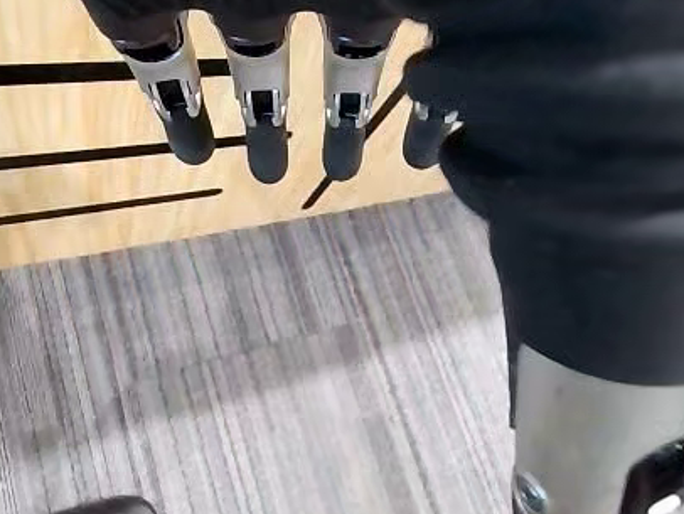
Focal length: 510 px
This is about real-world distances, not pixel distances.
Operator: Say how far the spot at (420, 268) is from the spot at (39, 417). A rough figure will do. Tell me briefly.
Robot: About 528 millimeters apart.
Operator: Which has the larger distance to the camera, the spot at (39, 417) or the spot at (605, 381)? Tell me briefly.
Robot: The spot at (39, 417) is further.
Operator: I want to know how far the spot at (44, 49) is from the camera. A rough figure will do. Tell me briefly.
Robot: Depth: 247 millimeters.
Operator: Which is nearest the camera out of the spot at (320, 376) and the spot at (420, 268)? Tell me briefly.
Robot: I'd say the spot at (320, 376).
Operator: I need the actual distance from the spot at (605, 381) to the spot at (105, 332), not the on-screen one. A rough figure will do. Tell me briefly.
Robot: approx 609 millimeters
